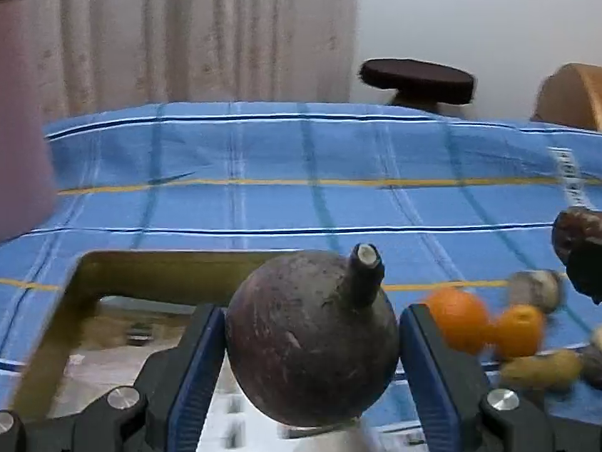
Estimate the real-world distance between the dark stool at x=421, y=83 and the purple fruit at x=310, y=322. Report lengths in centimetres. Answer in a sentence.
The Euclidean distance from the dark stool at x=421, y=83 to the purple fruit at x=310, y=322 measures 212 centimetres.
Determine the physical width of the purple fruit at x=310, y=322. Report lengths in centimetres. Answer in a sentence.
The physical width of the purple fruit at x=310, y=322 comes out to 4 centimetres.
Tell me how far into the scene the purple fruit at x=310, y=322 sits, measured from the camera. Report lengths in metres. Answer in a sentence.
The range from the camera to the purple fruit at x=310, y=322 is 0.10 metres.
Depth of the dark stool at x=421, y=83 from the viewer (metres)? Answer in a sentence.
The dark stool at x=421, y=83 has a depth from the camera of 2.06 metres.
